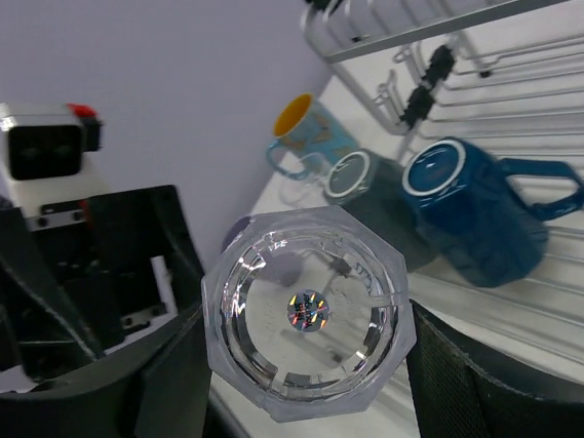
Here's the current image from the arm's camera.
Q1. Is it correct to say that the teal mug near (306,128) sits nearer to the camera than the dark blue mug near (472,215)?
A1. no

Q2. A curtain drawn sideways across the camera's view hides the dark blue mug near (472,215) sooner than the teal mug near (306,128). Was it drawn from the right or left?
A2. right

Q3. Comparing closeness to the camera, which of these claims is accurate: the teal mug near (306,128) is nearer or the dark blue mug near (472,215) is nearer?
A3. the dark blue mug is nearer

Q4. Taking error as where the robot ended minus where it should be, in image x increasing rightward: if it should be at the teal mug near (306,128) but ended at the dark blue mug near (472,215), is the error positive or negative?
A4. positive

